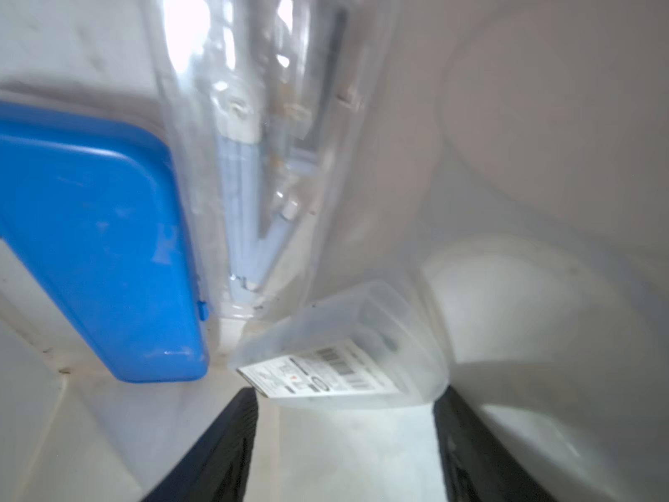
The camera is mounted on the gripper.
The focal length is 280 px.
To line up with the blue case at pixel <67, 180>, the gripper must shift left.
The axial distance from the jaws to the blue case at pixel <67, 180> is 0.8 in.
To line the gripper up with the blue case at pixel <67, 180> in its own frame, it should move 3.2 in left and 2.7 in up.
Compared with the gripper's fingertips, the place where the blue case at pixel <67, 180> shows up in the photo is higher.
